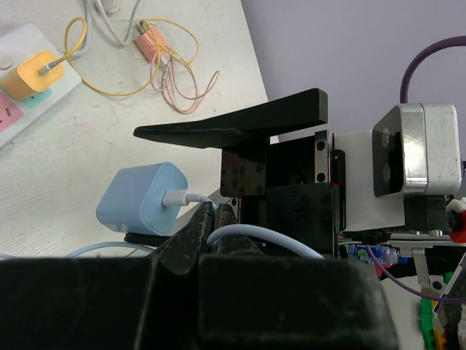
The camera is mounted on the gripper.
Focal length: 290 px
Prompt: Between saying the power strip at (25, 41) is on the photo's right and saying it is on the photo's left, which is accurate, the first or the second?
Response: the second

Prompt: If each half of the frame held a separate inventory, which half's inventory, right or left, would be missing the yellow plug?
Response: right

